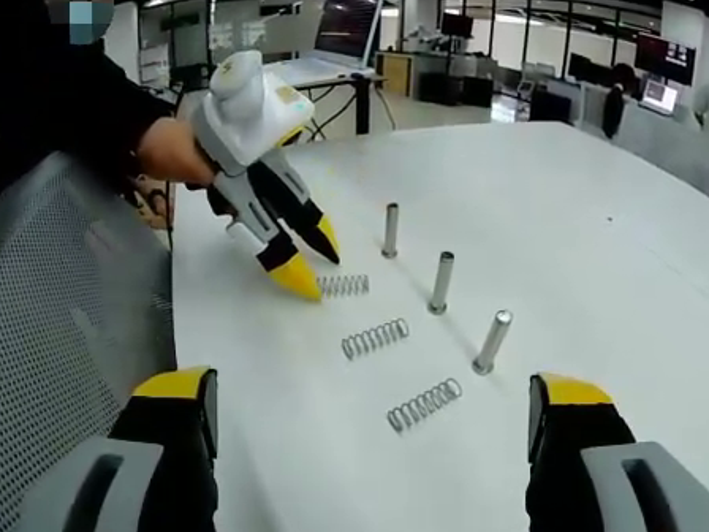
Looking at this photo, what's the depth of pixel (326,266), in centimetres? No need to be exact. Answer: 34 centimetres
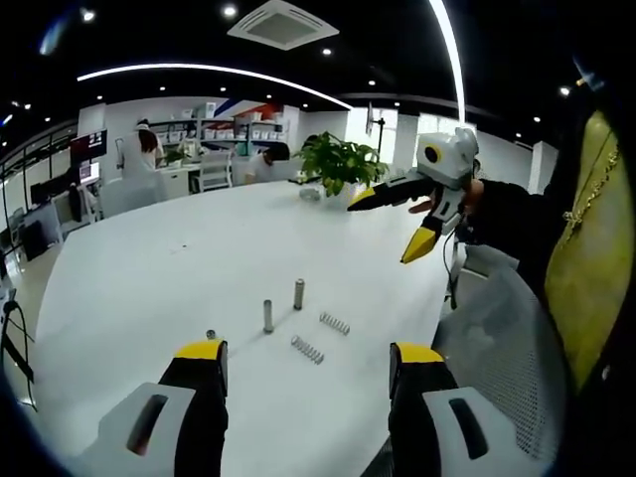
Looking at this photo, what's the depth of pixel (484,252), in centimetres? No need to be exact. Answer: 93 centimetres
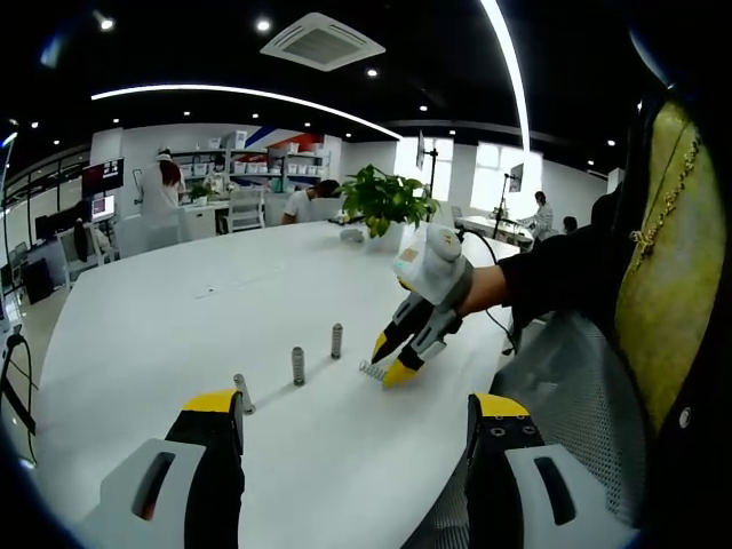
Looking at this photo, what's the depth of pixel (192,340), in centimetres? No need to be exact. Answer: 33 centimetres
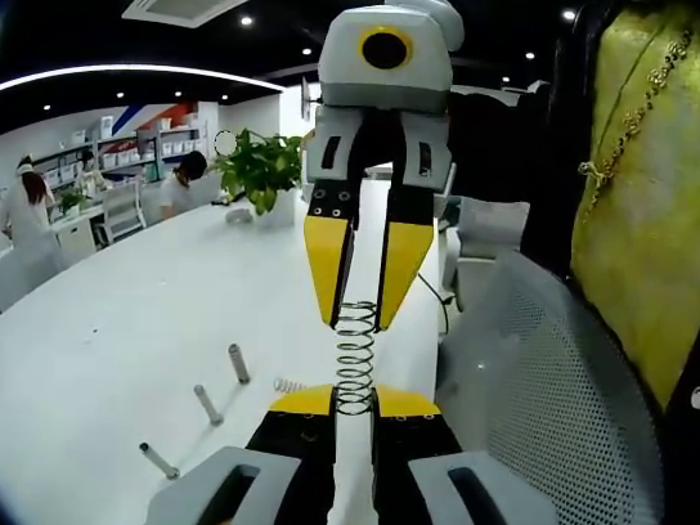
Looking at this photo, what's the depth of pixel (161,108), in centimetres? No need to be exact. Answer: 406 centimetres
